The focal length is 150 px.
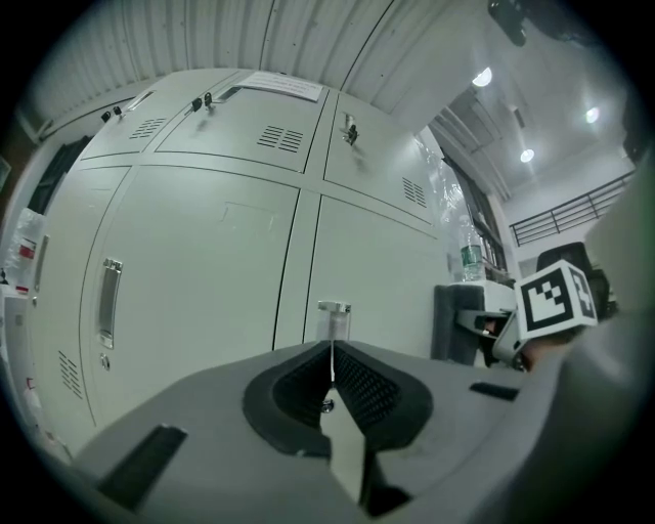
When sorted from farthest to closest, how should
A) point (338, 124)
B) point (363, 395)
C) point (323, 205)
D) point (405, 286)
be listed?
1. point (338, 124)
2. point (405, 286)
3. point (323, 205)
4. point (363, 395)

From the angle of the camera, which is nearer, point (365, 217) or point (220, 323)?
point (220, 323)

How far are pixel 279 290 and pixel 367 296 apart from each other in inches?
4.48

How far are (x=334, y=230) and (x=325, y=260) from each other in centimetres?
4.4

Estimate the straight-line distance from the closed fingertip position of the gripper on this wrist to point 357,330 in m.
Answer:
0.087

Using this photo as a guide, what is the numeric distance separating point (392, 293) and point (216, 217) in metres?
0.256

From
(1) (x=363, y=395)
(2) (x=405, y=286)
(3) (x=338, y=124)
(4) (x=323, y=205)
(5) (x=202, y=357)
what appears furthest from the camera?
(3) (x=338, y=124)

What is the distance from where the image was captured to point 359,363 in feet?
0.243

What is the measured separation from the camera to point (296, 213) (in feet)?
0.631

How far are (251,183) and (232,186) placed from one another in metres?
0.024

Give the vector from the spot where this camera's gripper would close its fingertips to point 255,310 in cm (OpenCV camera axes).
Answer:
(-8.6, -0.3, 4.1)

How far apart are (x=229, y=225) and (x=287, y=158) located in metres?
0.139

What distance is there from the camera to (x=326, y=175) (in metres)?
0.226

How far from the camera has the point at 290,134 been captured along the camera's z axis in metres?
0.223

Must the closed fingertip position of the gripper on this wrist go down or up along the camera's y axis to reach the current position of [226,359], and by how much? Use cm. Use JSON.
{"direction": "down", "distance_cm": 4.7}

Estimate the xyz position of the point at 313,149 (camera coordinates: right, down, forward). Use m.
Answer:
(-0.026, -0.195, 0.231)

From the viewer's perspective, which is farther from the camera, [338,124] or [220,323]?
[338,124]

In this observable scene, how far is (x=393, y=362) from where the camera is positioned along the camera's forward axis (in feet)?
0.225

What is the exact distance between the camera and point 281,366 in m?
0.066

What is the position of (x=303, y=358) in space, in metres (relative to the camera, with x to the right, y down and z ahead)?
(-0.014, 0.054, 0.078)

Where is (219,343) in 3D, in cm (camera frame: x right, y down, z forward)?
(-11.3, 8.3, 12.9)

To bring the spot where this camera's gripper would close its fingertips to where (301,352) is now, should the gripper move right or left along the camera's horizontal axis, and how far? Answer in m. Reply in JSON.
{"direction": "left", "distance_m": 0.025}

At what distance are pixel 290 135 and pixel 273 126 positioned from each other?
39 millimetres

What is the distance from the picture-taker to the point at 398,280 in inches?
8.94

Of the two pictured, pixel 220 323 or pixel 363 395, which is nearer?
pixel 363 395

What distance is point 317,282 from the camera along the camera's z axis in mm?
182

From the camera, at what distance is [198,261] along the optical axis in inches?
5.48
